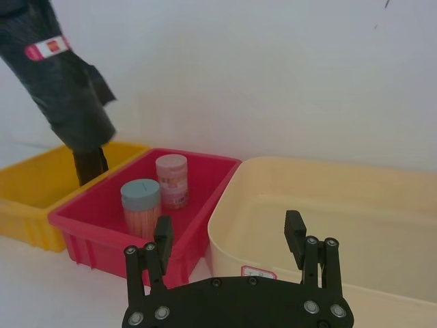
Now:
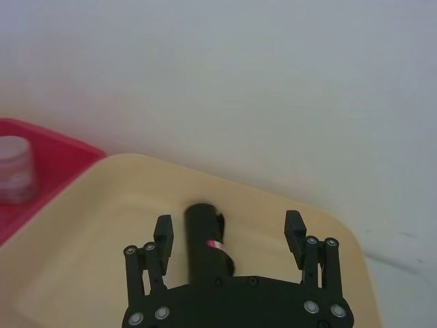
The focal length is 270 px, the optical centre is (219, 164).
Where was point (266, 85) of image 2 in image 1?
[379, 73]
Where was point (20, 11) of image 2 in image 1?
[164, 69]
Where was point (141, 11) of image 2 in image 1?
[266, 43]
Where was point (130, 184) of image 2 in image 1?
[261, 185]
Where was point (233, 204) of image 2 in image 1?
[359, 186]
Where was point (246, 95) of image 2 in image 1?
[360, 86]
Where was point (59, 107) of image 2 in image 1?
[186, 137]
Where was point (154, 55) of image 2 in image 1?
[276, 74]
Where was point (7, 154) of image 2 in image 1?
[177, 164]
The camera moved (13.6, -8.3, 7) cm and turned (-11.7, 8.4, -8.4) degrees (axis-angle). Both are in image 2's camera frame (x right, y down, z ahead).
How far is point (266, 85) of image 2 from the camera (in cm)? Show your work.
Match in image 1: (379, 73)
Lens distortion: small
Without the rotation = (379, 73) rotated by (11.7, -8.4, 8.4) degrees = (355, 39)
Shift in x = 355 - 266 = 89 px
Pixels from centre = 355 - 219 = 136 px
Depth = (focal length * move right - pixels from centre * move ahead) / shift = (270 * 13.6 - 136 * 7) / 89 = (3672 - 952) / 89 = 2720 / 89 = 30.6 cm
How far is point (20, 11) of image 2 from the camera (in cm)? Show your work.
Match in image 1: (164, 69)
Lens distortion: small
Without the rotation = (164, 69) rotated by (11.7, -8.4, 8.4) degrees = (134, -16)
Shift in x = 134 - 20 = 114 px
Pixels from centre = 134 - 219 = -85 px
Depth = (focal length * move right - pixels from centre * move ahead) / shift = (270 * 13.6 - (-85) * 7) / 114 = (3672 - (-595)) / 114 = 4267 / 114 = 37.4 cm
